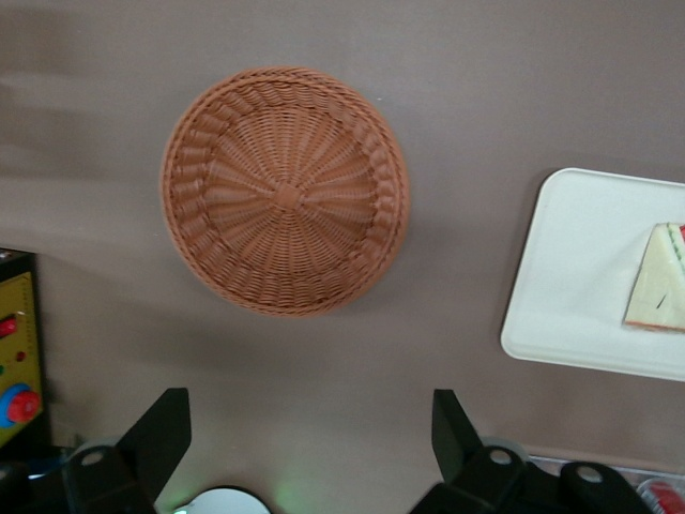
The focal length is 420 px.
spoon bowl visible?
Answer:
No.
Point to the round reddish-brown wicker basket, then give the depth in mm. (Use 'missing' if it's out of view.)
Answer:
285,192, 526 millimetres
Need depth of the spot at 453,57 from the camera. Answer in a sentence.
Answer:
The spot at 453,57 sits about 482 millimetres away.
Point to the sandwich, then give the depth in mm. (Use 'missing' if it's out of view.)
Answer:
660,291, 551 millimetres
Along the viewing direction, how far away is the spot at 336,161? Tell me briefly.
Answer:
Somewhere near 508 millimetres.
